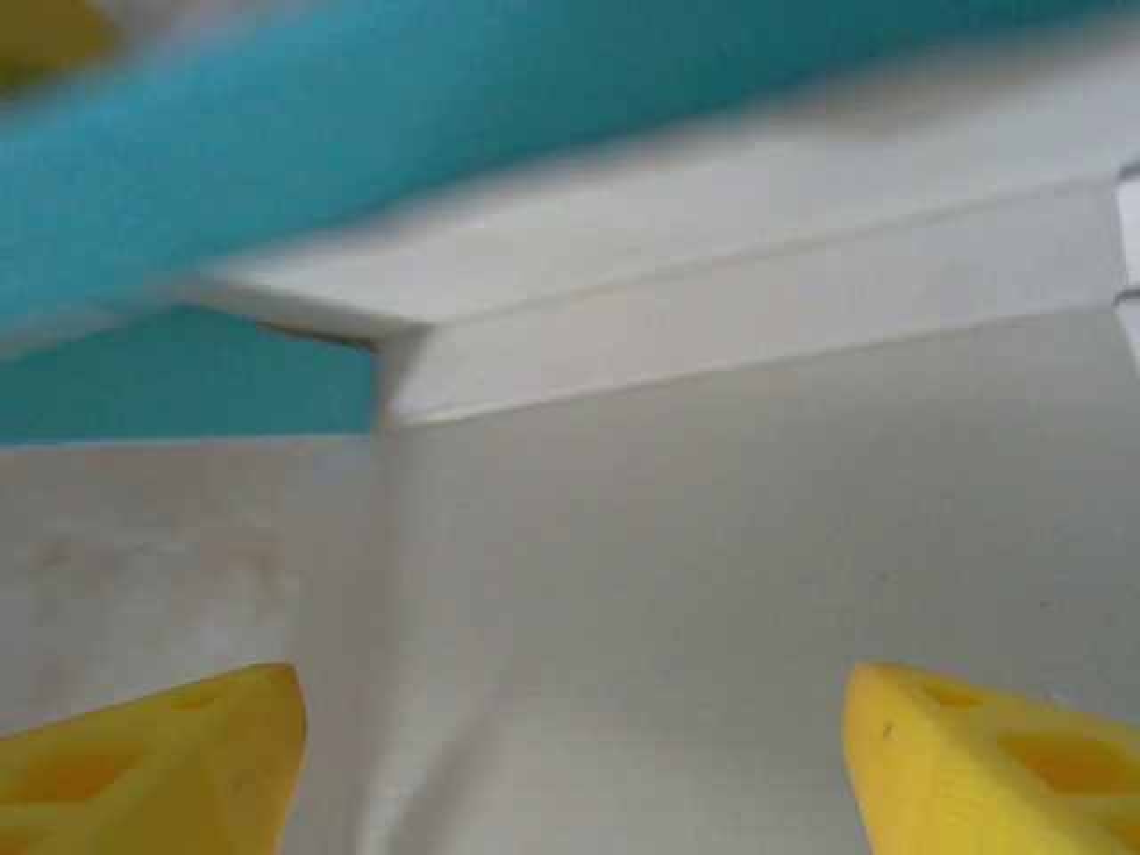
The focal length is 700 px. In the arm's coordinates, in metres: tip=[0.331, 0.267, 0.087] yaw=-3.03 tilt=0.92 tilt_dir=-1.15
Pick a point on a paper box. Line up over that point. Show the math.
Paper box: at (713, 590)
Spot straight below the gripper: (693, 713)
Offset right in the picture ≈ 0.007 m
Offset up in the picture ≈ 0.027 m
Picture right, in the arm's axes = (cos(yaw), sin(yaw)) = (cos(-3.03), sin(-3.03)) = (-0.994, -0.111)
Picture up, in the arm's axes = (-sin(yaw), cos(yaw)) = (0.111, -0.994)
Move = offset right * picture right + offset up * picture up = 0.007 * (-0.994, -0.111) + 0.027 * (0.111, -0.994) = (-0.004, -0.028) m
Goal = tip + move = (0.331, 0.267) + (-0.004, -0.028) = (0.327, 0.239) m
Distance to move = sqrt((-0.004)^2 + (-0.028)^2) = 0.028 m
Already lined up (within 0.02 m)? 0.028 >= 0.02, so no
